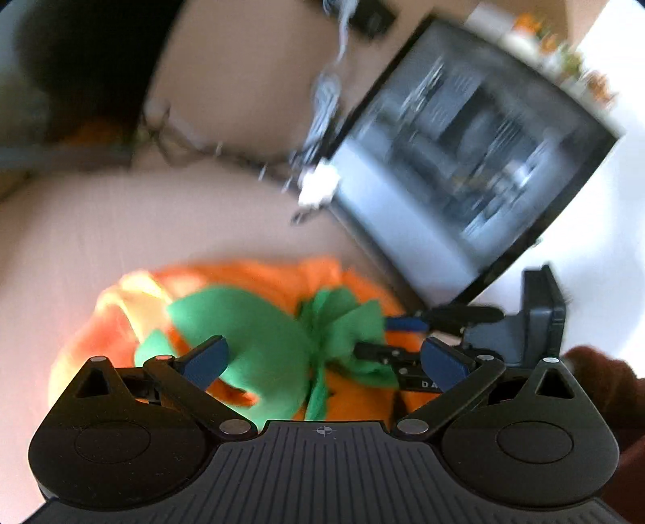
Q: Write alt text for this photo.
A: A black robotic gripper reaches toward a bundle of bright fabric near a dark glossy panel and some cables.
Q: Could you tell me how far apart the costume near (x=249, y=278) and the surface at (x=158, y=200) really are? Reply in plain English.
A: The distance separating the costume near (x=249, y=278) and the surface at (x=158, y=200) is roughly 17.4 centimeters.
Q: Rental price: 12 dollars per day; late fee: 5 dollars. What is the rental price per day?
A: The rental price is 12 dollars per day.
Q: the depth at the costume near (x=249, y=278)? Reply in plain English.
A: The costume near (x=249, y=278) has a depth from the camera of 24.3 centimeters.
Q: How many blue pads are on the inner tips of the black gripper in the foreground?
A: There are two blue pads on the gripper.
Q: For the surface at (x=366, y=147) and the surface at (x=395, y=404), how much farther from the camera is the first? Reply in plain English.
A: The range offset of the surface at (x=366, y=147) beyond the surface at (x=395, y=404) is 23.0 centimeters.
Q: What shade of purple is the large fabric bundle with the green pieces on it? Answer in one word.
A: Orange
